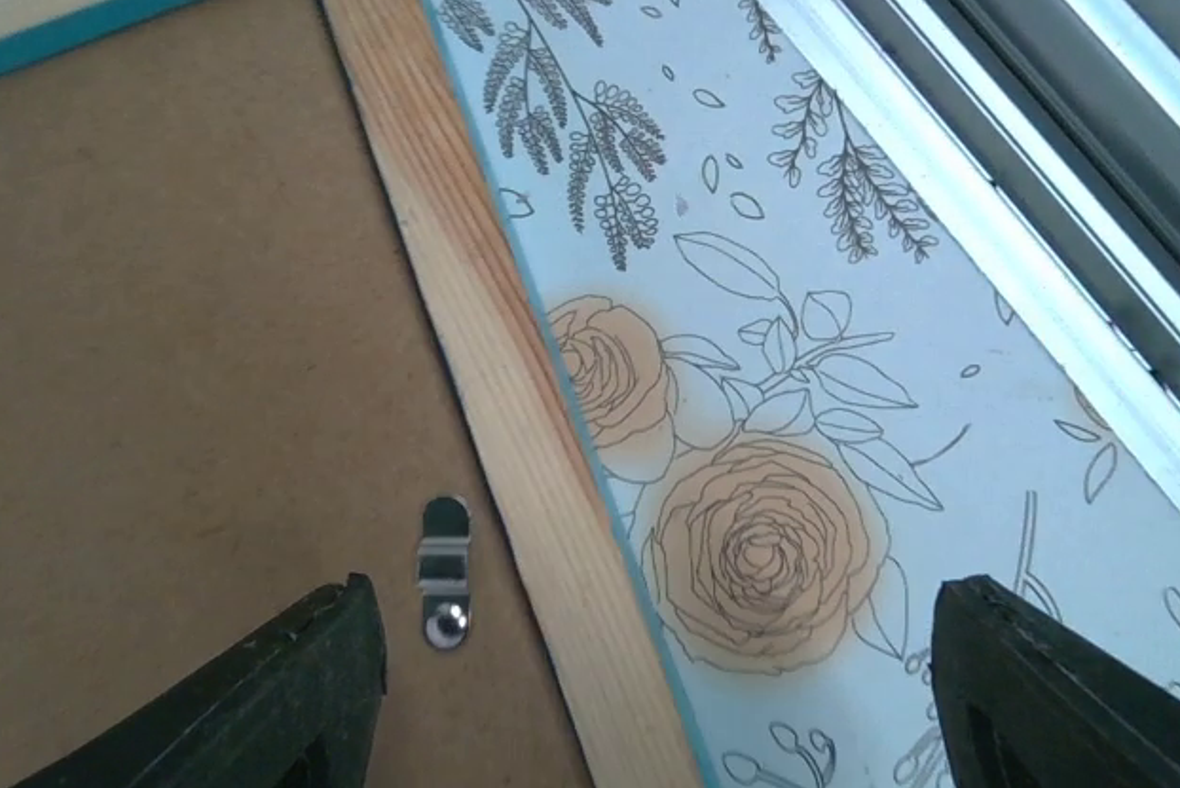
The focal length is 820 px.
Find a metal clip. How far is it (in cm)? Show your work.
Location: (448, 534)
Opposite edges: (443, 496), (443, 650)
Size in the image = 650 - 496 = 154 px
Actual size ~ 2.4 cm
Depth = focal length * actual size / size in the image = 820 * 2.4 / 154 = 12.8 cm
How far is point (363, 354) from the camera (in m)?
0.139
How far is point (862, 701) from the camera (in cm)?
13.2
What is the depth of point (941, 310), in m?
0.142
